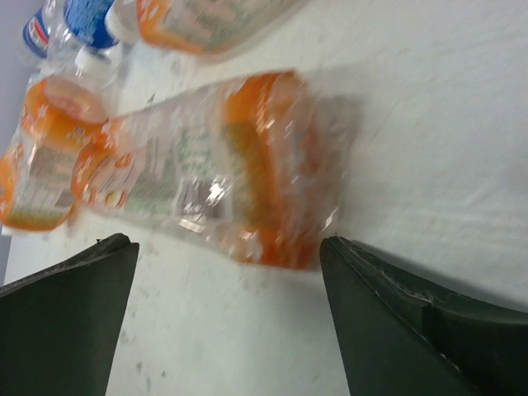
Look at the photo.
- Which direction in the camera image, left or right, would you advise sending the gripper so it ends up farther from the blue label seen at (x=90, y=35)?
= right
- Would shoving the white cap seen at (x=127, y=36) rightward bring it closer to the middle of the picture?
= yes
